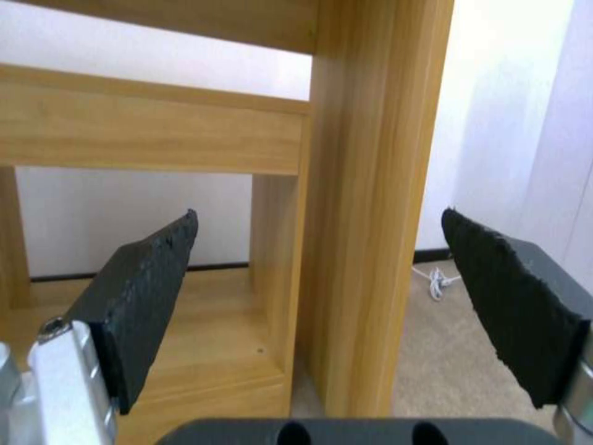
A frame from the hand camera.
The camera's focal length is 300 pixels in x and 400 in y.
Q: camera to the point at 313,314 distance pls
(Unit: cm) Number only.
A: 71.6
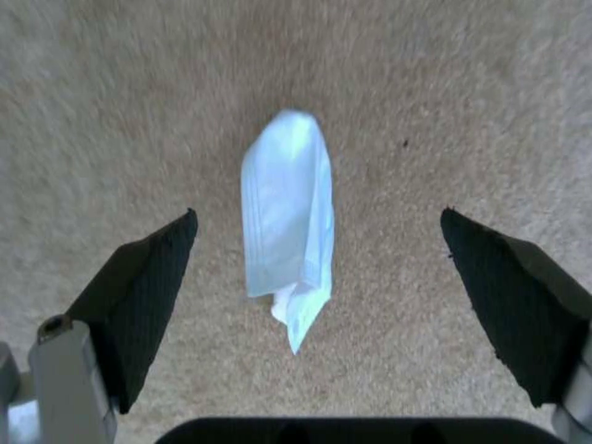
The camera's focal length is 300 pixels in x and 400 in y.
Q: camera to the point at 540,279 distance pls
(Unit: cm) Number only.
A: 7.9
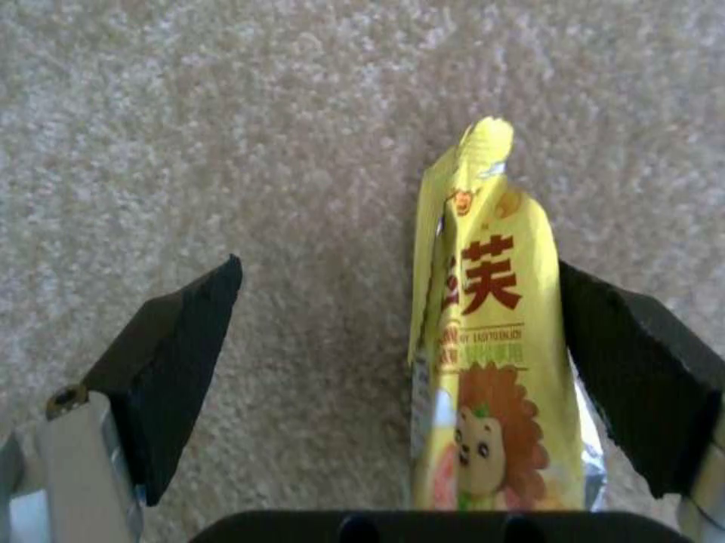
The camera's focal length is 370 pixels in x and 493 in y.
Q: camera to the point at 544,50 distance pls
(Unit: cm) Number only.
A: 13.4
